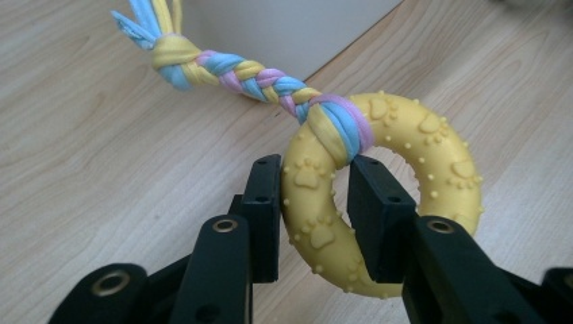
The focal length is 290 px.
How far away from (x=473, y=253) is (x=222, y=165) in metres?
0.18

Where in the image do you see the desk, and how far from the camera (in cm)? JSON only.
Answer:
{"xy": [88, 176], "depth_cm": 21.4}

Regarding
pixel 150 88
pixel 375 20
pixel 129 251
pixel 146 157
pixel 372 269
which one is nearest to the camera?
pixel 372 269

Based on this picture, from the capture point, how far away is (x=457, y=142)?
0.300ft

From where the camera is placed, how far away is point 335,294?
18.8 centimetres

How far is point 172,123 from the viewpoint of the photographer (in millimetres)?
230

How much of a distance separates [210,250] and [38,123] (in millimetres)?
250

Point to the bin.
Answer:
[284, 30]

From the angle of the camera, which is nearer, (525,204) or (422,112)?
(422,112)

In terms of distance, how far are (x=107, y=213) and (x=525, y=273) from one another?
0.941 ft

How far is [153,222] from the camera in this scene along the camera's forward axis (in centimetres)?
20.3

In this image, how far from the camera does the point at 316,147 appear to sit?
0.09m

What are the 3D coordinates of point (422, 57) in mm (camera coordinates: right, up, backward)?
(119, 92, -256)

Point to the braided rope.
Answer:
(237, 70)

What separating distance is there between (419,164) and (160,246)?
17.3 cm

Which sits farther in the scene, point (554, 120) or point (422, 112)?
point (554, 120)

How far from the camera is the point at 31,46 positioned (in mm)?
256

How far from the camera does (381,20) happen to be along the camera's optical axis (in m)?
0.27

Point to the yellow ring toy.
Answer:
(441, 165)

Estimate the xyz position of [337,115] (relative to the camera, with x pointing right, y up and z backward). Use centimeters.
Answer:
(1.6, 1.5, -9.1)

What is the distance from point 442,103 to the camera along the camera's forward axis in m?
0.24
